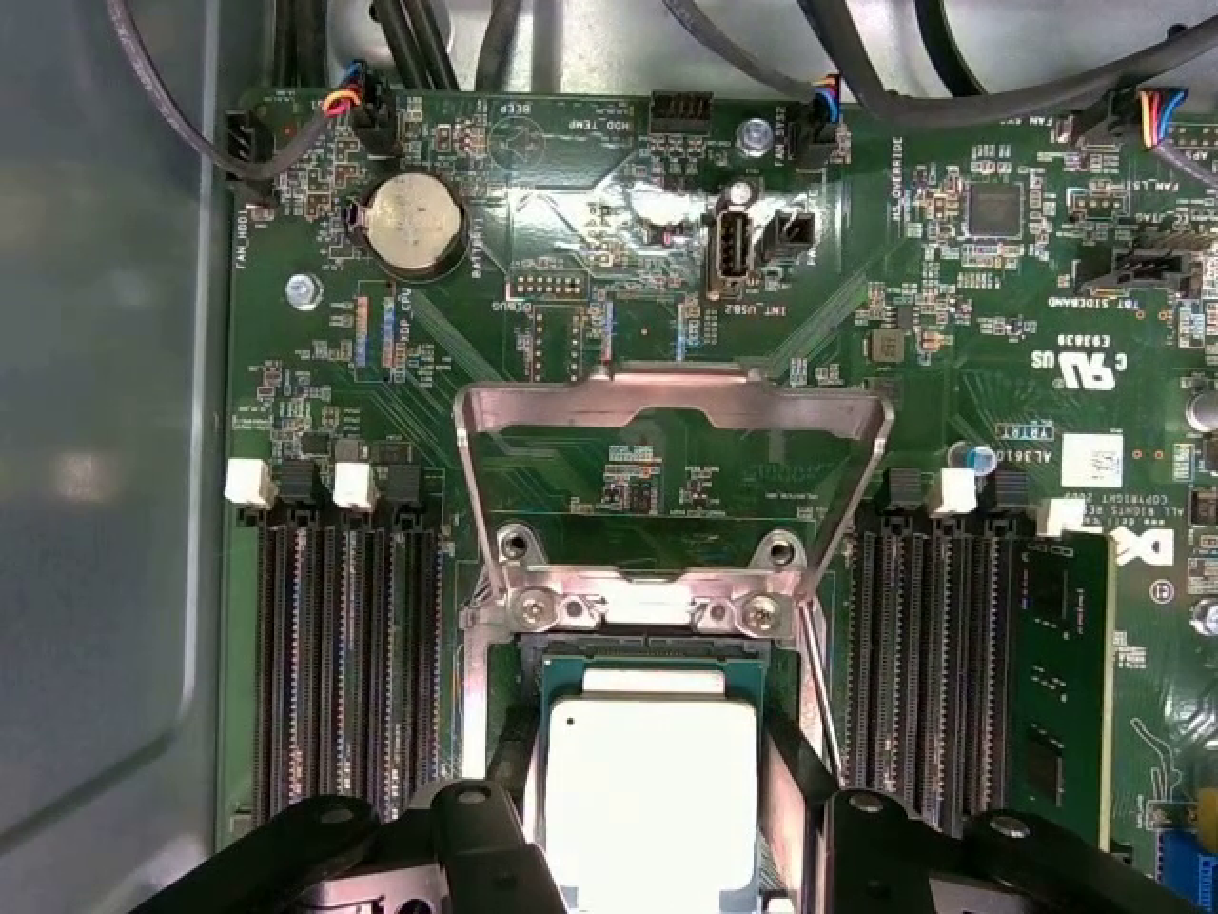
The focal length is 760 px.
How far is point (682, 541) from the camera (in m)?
0.160
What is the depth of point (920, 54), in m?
0.173
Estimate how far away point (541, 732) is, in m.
0.150
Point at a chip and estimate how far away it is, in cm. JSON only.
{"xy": [996, 204], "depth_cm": 16.0}
